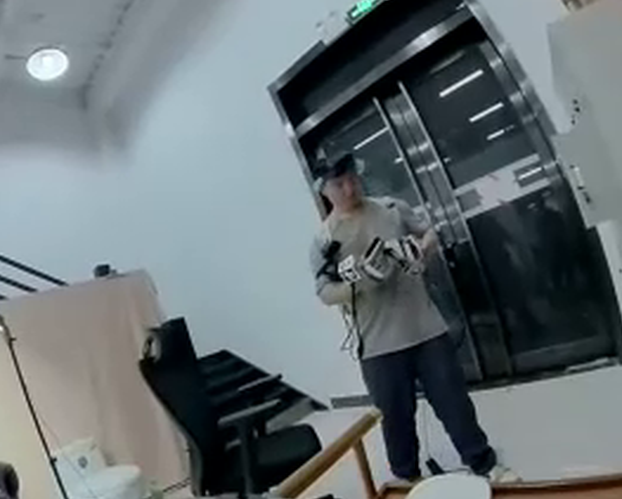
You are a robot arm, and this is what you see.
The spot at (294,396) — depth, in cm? 342.8cm, roughly.
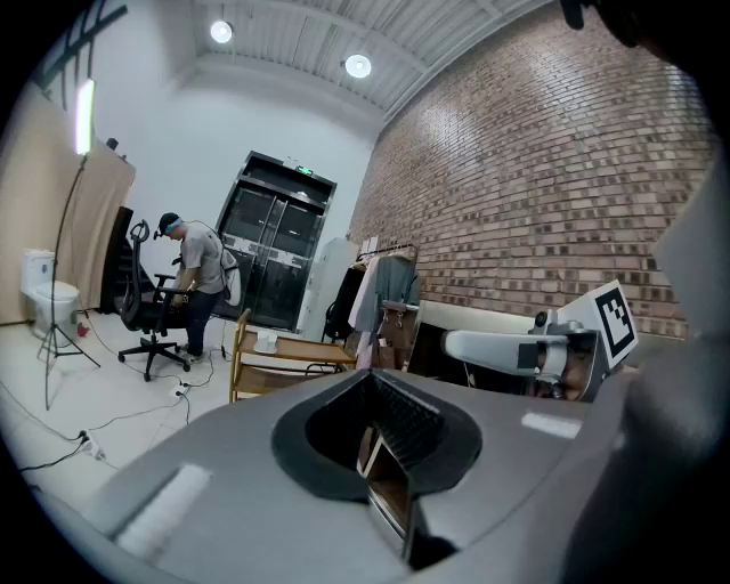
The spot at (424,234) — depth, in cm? 144.3cm, roughly.
